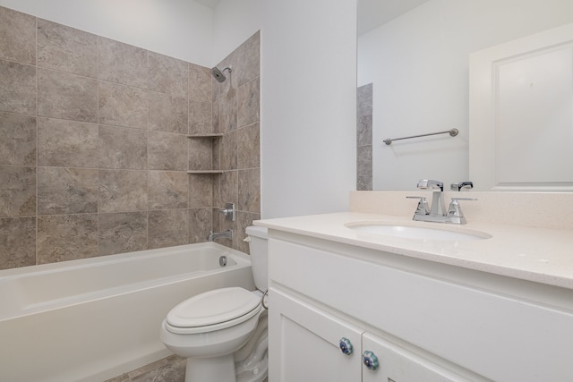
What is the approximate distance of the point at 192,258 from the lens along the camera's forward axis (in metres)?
2.25

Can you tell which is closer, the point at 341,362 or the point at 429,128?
the point at 341,362

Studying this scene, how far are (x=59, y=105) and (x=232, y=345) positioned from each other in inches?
74.2

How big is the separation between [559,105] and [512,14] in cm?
34

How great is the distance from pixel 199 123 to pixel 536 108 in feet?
7.27

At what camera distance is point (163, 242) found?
7.03 feet

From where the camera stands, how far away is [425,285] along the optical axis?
20.0 inches

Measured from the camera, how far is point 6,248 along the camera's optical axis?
5.27 ft

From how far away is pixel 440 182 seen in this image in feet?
3.11

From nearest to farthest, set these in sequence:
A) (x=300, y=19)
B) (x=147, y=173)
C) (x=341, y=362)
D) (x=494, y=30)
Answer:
1. (x=341, y=362)
2. (x=494, y=30)
3. (x=300, y=19)
4. (x=147, y=173)

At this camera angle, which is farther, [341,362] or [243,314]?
[243,314]

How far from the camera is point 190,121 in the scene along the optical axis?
2.29 m

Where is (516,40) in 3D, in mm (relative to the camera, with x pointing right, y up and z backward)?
(732, 480, -836)

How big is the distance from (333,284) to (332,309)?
2.6 inches

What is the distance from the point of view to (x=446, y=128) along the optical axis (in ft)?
3.24

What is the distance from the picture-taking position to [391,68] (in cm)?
117

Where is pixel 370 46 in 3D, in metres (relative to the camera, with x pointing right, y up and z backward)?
(0.39, 0.67, -1.21)

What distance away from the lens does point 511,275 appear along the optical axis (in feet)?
1.32

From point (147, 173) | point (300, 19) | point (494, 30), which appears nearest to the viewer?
point (494, 30)

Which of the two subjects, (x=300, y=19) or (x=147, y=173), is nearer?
(x=300, y=19)

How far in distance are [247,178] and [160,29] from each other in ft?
4.65

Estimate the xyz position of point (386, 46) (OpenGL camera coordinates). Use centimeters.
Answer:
(45, 65, -118)

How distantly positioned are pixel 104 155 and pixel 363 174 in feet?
5.97
